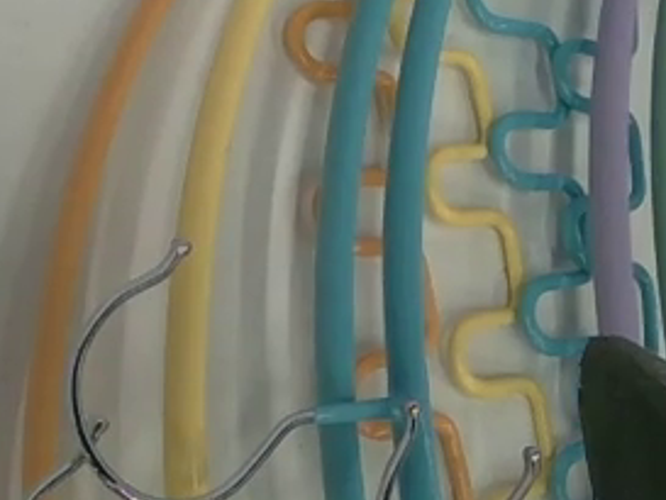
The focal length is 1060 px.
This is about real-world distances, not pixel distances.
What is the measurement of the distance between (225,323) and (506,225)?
90mm

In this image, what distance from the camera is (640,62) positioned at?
0.34 m

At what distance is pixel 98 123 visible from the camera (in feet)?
0.82

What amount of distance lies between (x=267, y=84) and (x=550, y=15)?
9.9cm

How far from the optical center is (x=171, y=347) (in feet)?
0.74

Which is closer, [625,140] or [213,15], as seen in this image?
[213,15]

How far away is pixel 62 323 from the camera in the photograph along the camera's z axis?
23.6 centimetres

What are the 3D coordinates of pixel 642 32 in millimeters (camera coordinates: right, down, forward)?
(100, -71, 345)

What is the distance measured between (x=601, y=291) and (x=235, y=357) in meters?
0.11

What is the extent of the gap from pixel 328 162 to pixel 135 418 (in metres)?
0.08

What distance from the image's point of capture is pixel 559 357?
302 millimetres

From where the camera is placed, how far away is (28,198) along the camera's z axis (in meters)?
0.24

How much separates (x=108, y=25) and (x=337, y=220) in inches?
2.97

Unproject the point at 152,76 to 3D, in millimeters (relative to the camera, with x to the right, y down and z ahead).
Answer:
(-46, -44, 264)

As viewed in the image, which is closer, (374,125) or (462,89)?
(374,125)

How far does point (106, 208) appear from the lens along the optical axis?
0.25 meters

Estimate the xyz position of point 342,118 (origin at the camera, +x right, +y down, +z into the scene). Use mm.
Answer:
(2, -33, 266)

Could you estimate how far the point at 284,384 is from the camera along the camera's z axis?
0.868 feet

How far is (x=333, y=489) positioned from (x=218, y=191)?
7.3 cm

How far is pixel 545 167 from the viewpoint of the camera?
0.31 m
